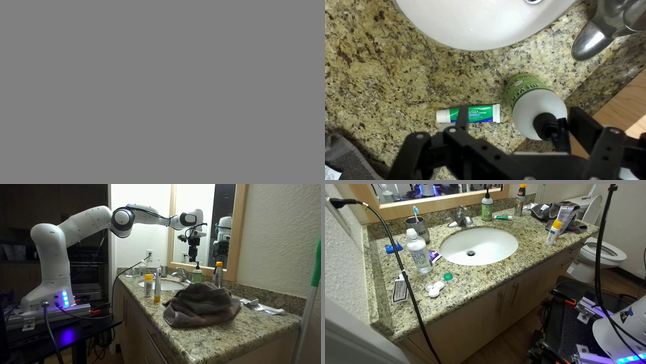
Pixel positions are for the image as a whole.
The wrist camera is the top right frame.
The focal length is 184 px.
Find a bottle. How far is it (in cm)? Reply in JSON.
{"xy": [537, 107], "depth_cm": 20.4}
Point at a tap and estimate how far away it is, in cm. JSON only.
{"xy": [591, 41], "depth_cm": 30.2}
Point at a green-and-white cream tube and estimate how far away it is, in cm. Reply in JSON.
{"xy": [481, 114], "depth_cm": 33.7}
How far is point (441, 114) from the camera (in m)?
0.33
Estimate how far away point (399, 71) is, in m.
0.33
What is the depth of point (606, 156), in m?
0.09
